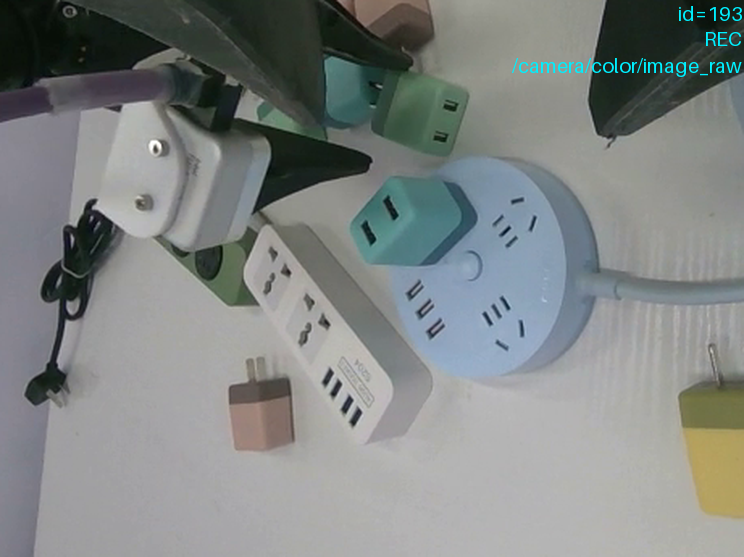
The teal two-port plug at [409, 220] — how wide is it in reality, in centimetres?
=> 5.3cm
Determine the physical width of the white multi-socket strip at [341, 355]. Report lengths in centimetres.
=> 5.5cm
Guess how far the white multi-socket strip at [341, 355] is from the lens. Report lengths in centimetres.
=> 35.9cm
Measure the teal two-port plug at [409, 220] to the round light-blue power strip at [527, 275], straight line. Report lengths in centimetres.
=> 5.9cm
